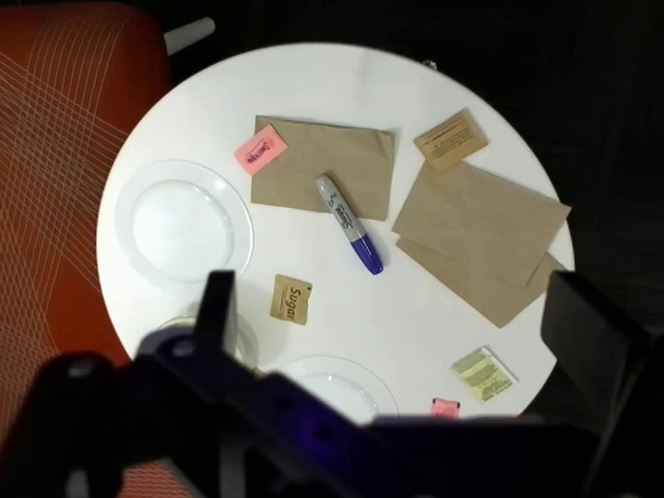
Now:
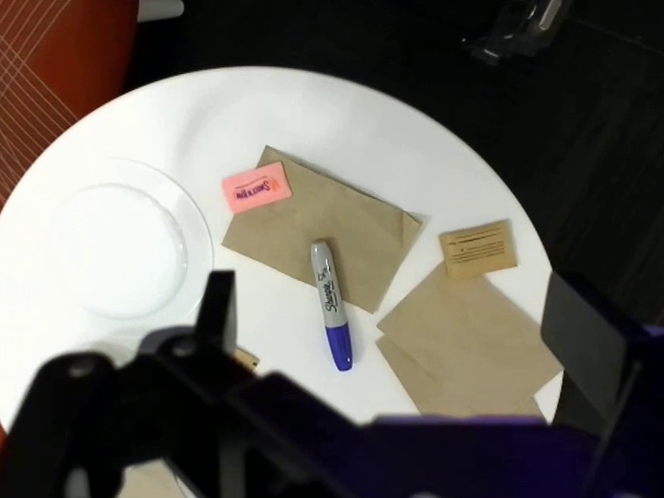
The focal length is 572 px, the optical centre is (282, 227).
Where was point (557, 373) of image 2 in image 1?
[562, 226]
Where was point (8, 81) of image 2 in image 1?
[88, 133]
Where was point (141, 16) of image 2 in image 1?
[172, 48]
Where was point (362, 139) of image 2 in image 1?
[324, 85]
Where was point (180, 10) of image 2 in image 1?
[212, 27]
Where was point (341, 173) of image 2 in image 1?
[318, 117]
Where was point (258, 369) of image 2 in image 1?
[312, 291]
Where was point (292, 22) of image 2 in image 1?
[310, 1]
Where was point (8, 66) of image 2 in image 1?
[84, 122]
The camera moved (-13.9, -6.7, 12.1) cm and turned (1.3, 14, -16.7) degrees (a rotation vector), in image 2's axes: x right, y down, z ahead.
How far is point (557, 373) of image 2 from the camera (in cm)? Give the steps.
Match in image 1: (562, 226)
Lens distortion: small
Corrected for the turn = (562, 226) rotated by (-1.3, -14, 16.7) degrees = (394, 293)
Parallax in x = 394 - 557 = -163 px
Pixels from centre = 394 - 282 = 112 px
Depth = (focal length · move right - pixels from centre · move ahead) / parallax = (572 · (-13.9) - 112 · 12.1) / (-163) = (-7950.8 - 1355.2) / (-163) = -9306 / (-163) = 57.1 cm
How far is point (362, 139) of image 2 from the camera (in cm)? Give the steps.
Match in image 1: (324, 85)
Lens distortion: small
Corrected for the turn = (324, 85) rotated by (-1.3, -14, 16.7) degrees = (223, 96)
Parallax in x = 223 - 362 = -139 px
Pixels from centre = 223 - 282 = -59 px
Depth = (focal length · move right - pixels from centre · move ahead) / parallax = (572 · (-13.9) - (-59) · 12.1) / (-139) = (-7950.8 - (-713.9)) / (-139) = -7236.9 / (-139) = 52.1 cm
